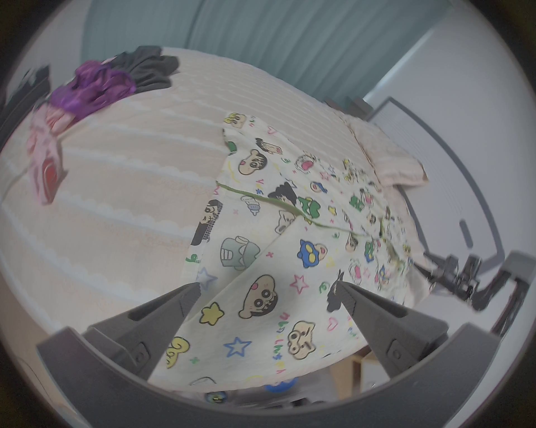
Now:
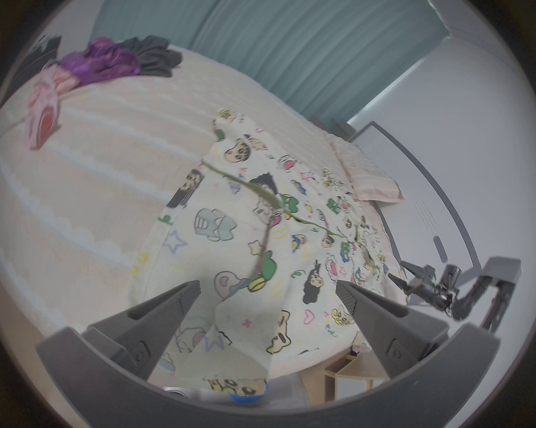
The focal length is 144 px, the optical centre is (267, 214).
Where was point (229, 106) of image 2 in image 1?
[236, 106]
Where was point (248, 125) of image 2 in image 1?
[260, 128]
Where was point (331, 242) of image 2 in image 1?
[355, 243]
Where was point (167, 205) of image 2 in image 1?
[192, 243]
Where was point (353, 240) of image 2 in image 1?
[378, 236]
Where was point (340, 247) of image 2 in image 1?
[364, 248]
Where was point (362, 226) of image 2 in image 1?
[387, 218]
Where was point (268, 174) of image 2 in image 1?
[286, 183]
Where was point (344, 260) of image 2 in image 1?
[368, 260]
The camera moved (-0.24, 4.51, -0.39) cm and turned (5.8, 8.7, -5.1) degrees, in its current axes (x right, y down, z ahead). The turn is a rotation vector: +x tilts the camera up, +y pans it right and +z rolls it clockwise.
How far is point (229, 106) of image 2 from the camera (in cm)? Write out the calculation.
Match in image 1: (236, 106)
Lens distortion: too large to triangulate
Estimated depth ≈ 33.9 cm
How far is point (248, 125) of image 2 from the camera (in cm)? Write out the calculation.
Match in image 1: (260, 128)
Lens distortion: too large to triangulate
Estimated depth ≈ 29.8 cm
